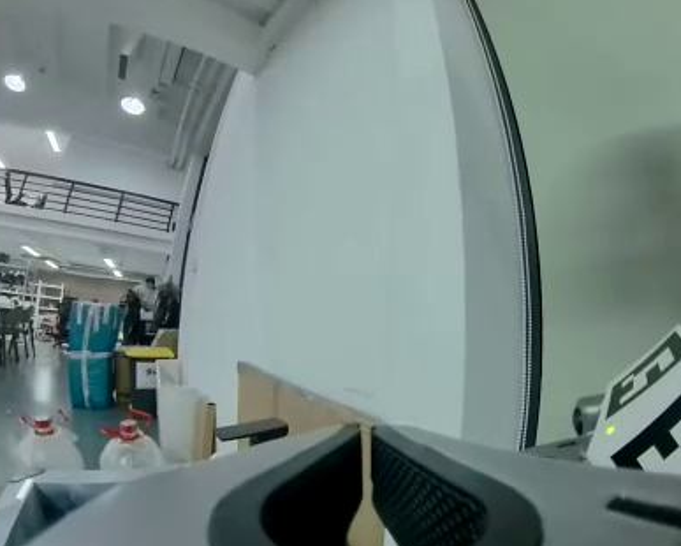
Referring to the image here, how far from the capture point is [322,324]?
1.501ft

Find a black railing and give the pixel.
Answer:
[39,187]

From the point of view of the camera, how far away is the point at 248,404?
0.639 meters

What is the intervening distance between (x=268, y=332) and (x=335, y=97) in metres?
0.609

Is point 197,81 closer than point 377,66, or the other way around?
point 377,66

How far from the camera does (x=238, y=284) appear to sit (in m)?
0.922

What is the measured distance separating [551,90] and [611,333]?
472 mm

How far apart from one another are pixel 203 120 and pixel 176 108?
73.1cm

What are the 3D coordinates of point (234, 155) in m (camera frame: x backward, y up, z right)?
(-1.422, 0.664, -0.600)

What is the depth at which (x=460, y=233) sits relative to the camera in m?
0.257

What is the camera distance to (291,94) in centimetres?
90.9

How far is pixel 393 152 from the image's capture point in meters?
0.372

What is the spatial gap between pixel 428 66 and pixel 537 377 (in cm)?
50.2

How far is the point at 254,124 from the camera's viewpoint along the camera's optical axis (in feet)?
4.080

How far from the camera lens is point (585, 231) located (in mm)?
317

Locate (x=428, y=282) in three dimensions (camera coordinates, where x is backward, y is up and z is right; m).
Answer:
(-0.281, -0.010, 0.097)

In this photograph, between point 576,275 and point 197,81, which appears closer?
point 576,275

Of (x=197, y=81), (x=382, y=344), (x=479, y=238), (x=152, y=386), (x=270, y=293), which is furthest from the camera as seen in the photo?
(x=197, y=81)
